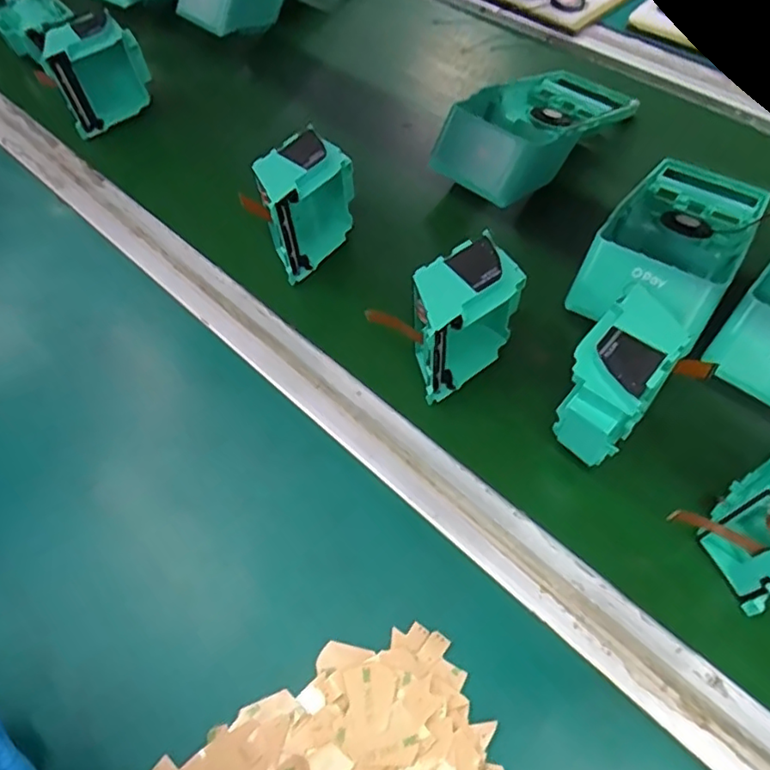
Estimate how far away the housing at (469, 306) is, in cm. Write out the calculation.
Opposite edges: (487, 230), (428, 403)
True size ≈ 10.8 cm
Size in pixels = √((487 - 428)² + (403 - 230)²) = 183 px
Focal length ≈ 610 px
Distance from the camera = focal length · true size / size in pixels = 610 · 10.8 / 183 = 36.0 cm
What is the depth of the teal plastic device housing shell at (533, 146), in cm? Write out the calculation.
Opposite edges: (430, 166), (639, 104)
True size ≈ 17.3 cm
Size in pixels = √((639 - 430)² + (166 - 104)²) = 218 px
Distance from the camera = focal length · true size / size in pixels = 610 · 17.3 / 218 = 48.4 cm
